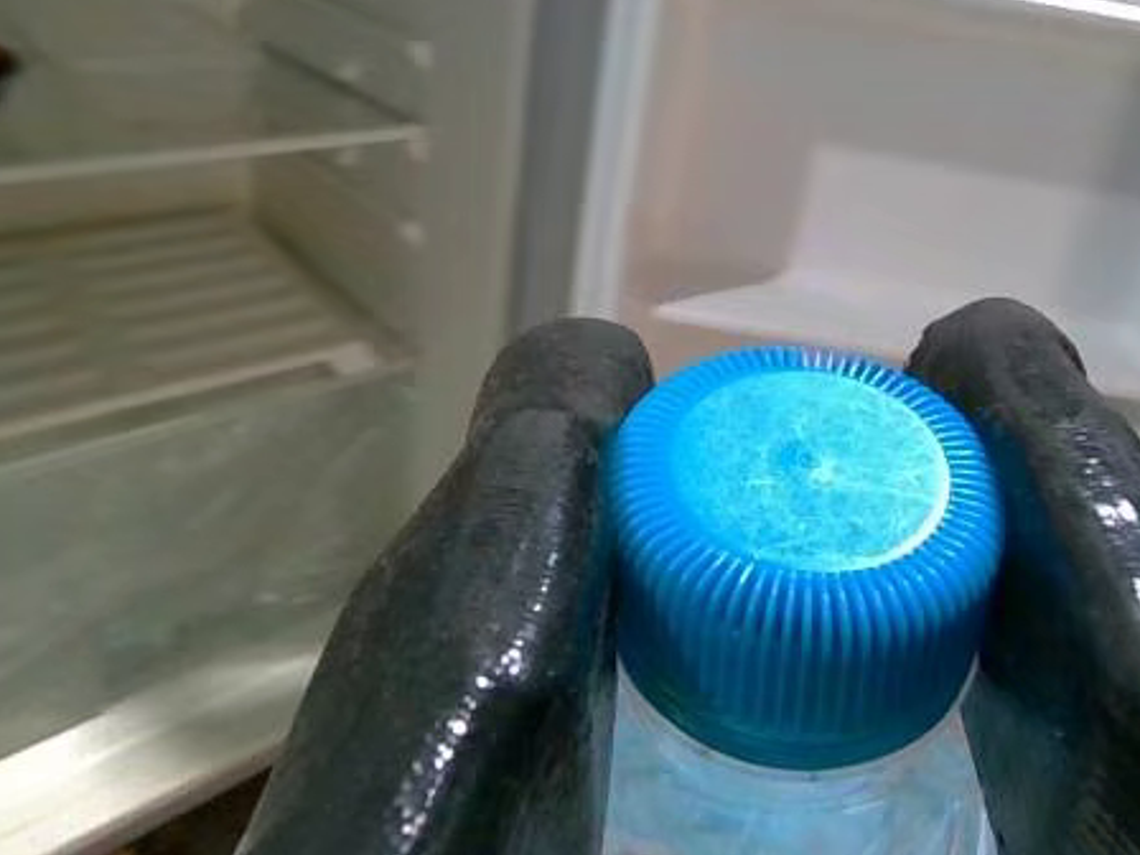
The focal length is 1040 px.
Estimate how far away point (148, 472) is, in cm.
65.9
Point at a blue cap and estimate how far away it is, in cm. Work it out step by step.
Pixel: (805, 502)
Edges: (805, 349), (805, 769)
Span in the image = 769 − 349 = 420 px
Physical span ≈ 3.2 cm
Distance from the camera = focal length × physical span ÷ span in the image = 1040 × 3.2 ÷ 420 = 7.9 cm
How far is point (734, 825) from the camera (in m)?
0.098
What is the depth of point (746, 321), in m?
0.584
